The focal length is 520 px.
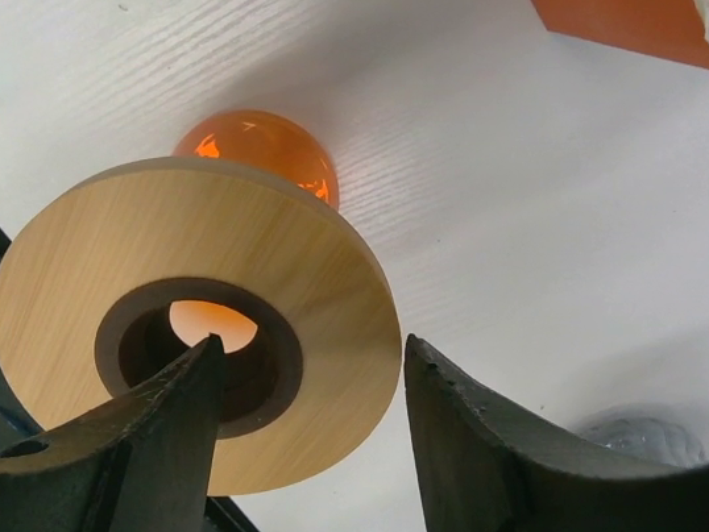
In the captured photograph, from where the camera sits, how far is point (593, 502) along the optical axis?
0.157 ft

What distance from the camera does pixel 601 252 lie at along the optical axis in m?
0.301

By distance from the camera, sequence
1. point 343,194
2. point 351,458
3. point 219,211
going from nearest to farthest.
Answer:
point 219,211
point 343,194
point 351,458

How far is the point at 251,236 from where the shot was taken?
13.0 centimetres

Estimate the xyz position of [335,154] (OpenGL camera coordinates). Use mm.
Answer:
(-10, 57, -264)

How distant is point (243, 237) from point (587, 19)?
0.502 ft

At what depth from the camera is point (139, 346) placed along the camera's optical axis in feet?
0.502

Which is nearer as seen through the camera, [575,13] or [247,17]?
[575,13]

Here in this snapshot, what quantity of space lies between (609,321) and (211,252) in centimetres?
27.7

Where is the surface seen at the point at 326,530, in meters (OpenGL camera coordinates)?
(-0.023, -0.217, -0.415)

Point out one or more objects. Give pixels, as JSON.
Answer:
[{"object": "tan ring", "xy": [237, 240]}]

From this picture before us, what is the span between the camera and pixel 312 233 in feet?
0.430

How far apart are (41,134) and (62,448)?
0.233 m

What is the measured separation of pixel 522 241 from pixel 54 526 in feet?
0.908

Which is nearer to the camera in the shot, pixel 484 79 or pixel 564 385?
pixel 484 79

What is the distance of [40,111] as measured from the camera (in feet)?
0.803

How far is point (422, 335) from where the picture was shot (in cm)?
32.3

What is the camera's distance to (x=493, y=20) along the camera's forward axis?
0.783ft
